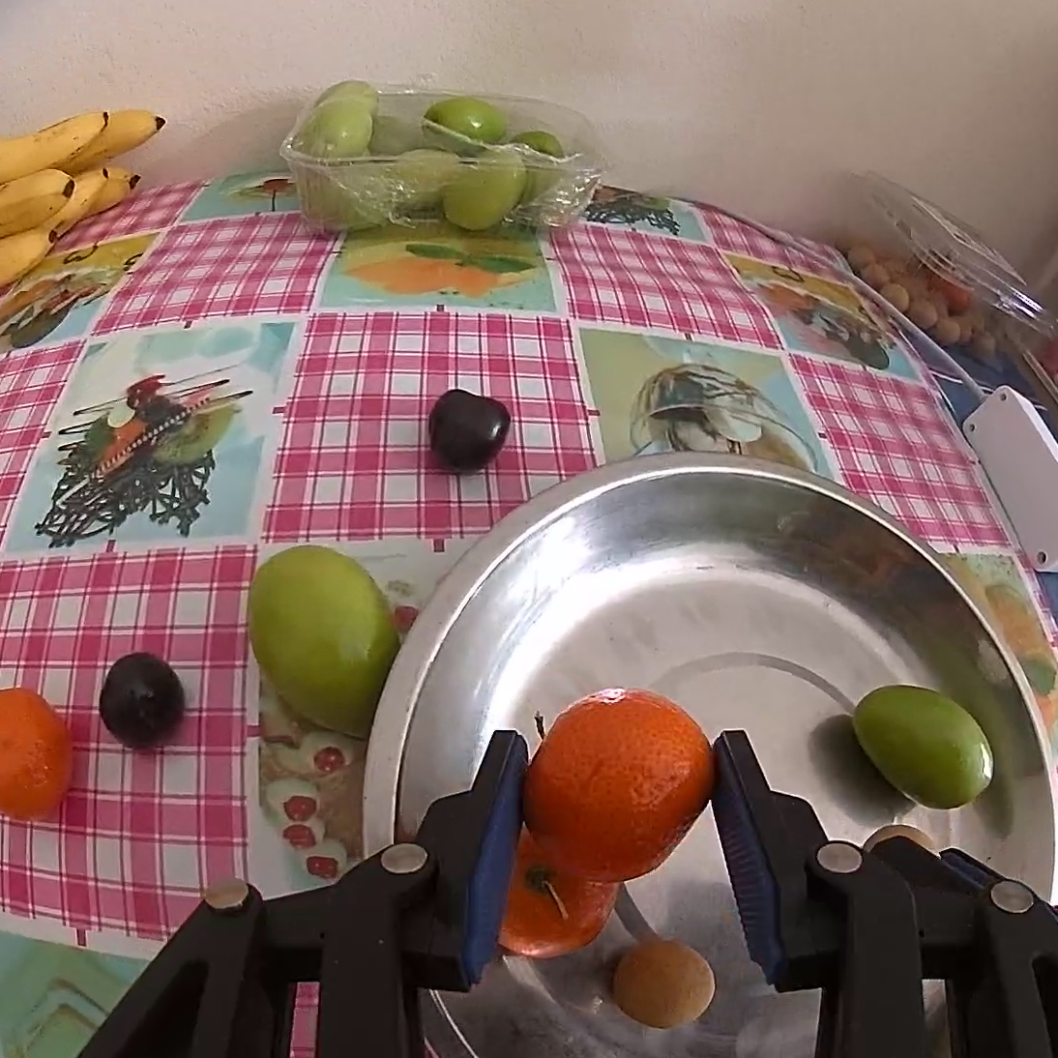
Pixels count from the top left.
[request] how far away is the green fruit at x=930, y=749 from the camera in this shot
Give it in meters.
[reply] Somewhere near 0.170 meters.
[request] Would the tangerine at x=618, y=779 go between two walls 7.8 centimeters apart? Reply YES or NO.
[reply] YES
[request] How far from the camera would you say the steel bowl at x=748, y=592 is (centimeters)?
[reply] Somewhere near 21.2 centimeters.
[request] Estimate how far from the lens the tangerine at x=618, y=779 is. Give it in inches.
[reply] I'd estimate 4.0 inches.
